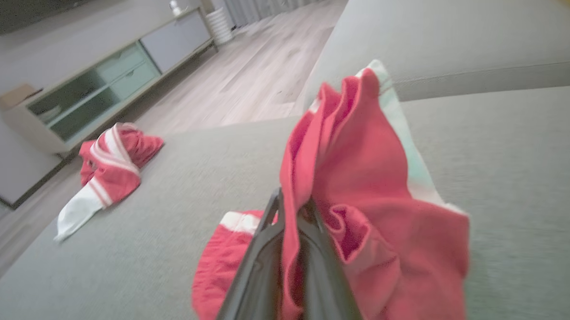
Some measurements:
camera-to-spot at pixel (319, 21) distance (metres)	2.3
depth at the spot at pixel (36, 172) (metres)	1.7
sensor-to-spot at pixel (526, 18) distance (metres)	0.4
